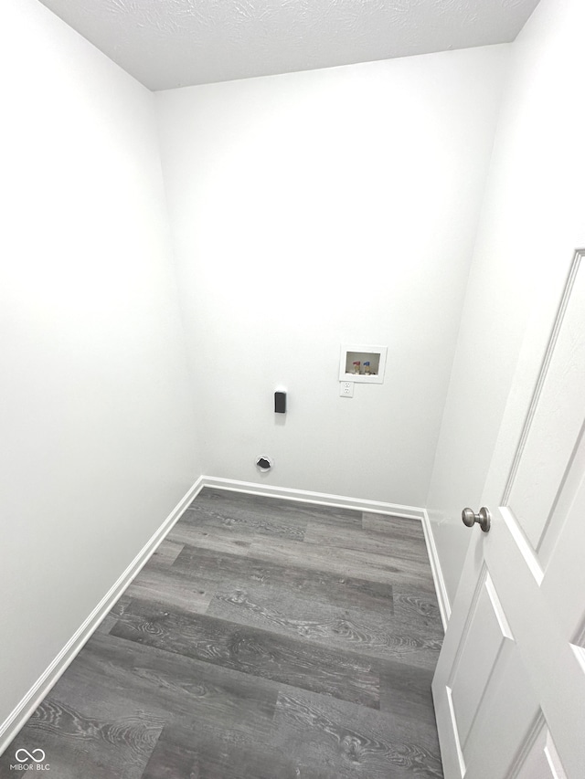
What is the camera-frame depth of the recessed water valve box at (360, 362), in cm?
177.8
